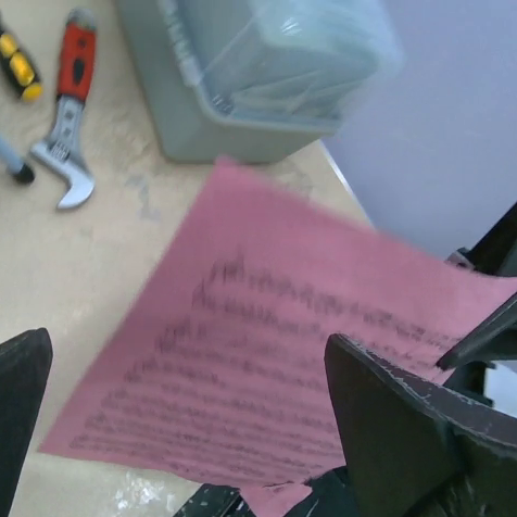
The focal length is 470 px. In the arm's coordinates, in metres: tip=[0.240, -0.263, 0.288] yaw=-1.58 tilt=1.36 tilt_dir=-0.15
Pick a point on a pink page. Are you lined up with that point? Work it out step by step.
Pink page: at (243, 276)
Where the gripper would land, going straight down: (9, 435)
Offset right in the image: about 0.021 m
Offset up in the image: about 0.026 m
Image right, in the arm's axes = (cos(yaw), sin(yaw)) = (cos(-1.58), sin(-1.58)) = (-0.009, -1.000)
Image up, in the arm's axes = (-sin(yaw), cos(yaw)) = (1.000, -0.009)
Move = offset right * image right + offset up * image up = 0.021 * (-0.009, -1.000) + 0.026 * (1.000, -0.009) = (0.026, -0.021) m
New position = tip + move = (0.240, -0.263) + (0.026, -0.021) = (0.266, -0.284) m
Length of the move = sqrt(0.026^2 + (-0.021)^2) = 0.033 m
Lined up (within 0.02 m)? 0.033 >= 0.02, so no
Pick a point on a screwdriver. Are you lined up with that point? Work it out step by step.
Screwdriver: at (16, 64)
Where the gripper would land, going straight down: (9, 435)
Offset right in the image: about -0.063 m
Offset up in the image: about 0.318 m
Image right, in the arm's axes = (cos(yaw), sin(yaw)) = (cos(-1.58), sin(-1.58)) = (-0.009, -1.000)
Image up, in the arm's axes = (-sin(yaw), cos(yaw)) = (1.000, -0.009)
Move = offset right * image right + offset up * image up = -0.063 * (-0.009, -1.000) + 0.318 * (1.000, -0.009) = (0.319, 0.060) m
New position = tip + move = (0.240, -0.263) + (0.319, 0.060) = (0.559, -0.203) m
Length of the move = sqrt(0.319^2 + 0.060^2) = 0.325 m
Lined up (within 0.02 m)? 0.325 >= 0.02, so no
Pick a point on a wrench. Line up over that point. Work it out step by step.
Wrench: at (55, 151)
Where the gripper would land, going straight down: (9, 435)
Offset right in the image: about -0.009 m (measured parallel to the ground, though from here the point appears right of the landing spot)
Offset up in the image: about 0.253 m
Image right, in the arm's axes = (cos(yaw), sin(yaw)) = (cos(-1.58), sin(-1.58)) = (-0.009, -1.000)
Image up, in the arm's axes = (-sin(yaw), cos(yaw)) = (1.000, -0.009)
Move = offset right * image right + offset up * image up = -0.009 * (-0.009, -1.000) + 0.253 * (1.000, -0.009) = (0.253, 0.007) m
New position = tip + move = (0.240, -0.263) + (0.253, 0.007) = (0.493, -0.256) m
Length of the move = sqrt(0.253^2 + 0.007^2) = 0.253 m
Lined up before the move (within 0.02 m)? 0.253 >= 0.02, so no
